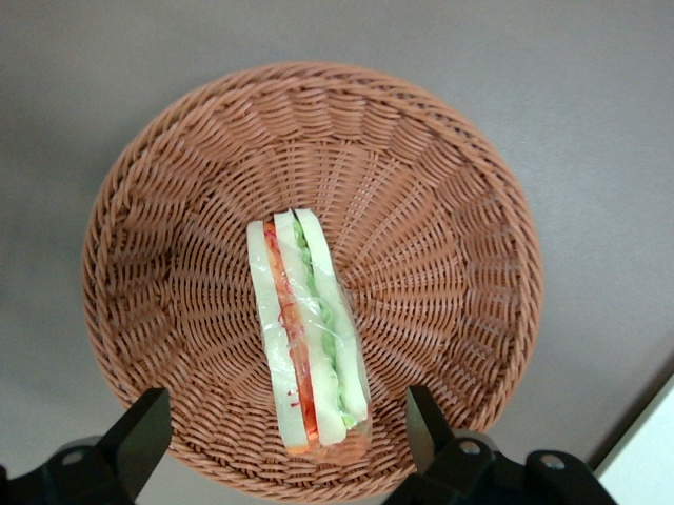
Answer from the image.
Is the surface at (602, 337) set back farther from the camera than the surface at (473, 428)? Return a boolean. true
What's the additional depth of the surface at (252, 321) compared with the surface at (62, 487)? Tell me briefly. Just about 8.4 in.
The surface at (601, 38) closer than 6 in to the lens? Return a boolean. false
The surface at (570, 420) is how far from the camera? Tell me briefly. Roughly 13.4 in.
